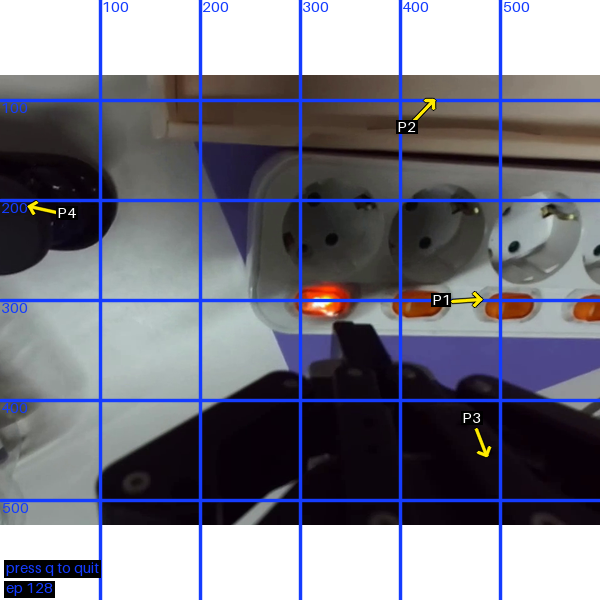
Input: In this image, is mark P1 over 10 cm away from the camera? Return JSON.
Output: {"result": true}
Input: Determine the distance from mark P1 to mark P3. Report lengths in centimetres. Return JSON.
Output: {"result_cm": 12.2}
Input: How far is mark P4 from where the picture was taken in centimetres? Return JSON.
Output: {"result_cm": 14.3}
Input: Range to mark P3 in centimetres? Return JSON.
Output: {"result_cm": 9.0}
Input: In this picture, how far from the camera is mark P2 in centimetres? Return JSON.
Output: {"result_cm": 19.9}
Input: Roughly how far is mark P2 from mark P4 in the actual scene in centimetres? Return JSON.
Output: {"result_cm": 16.3}
